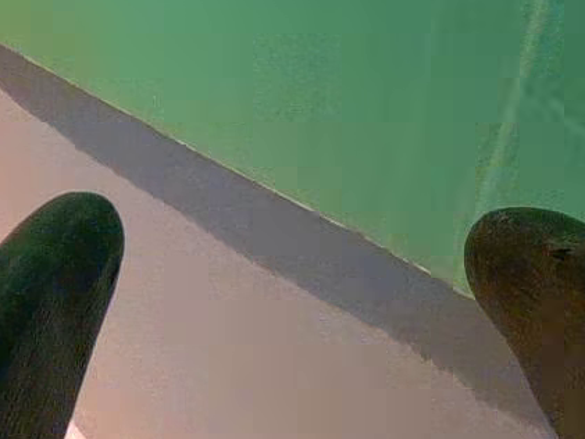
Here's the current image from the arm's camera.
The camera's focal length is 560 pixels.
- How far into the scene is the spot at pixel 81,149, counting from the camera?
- approx. 12.2 inches
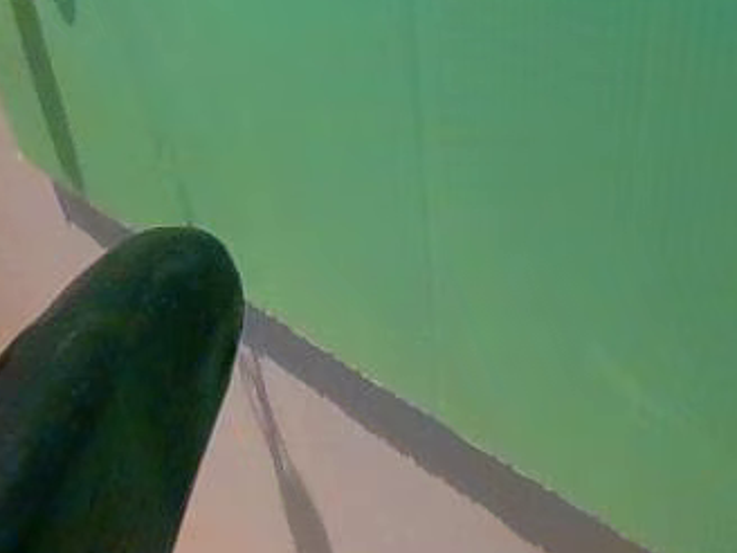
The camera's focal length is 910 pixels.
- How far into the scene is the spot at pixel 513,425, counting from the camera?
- approx. 10.4 inches
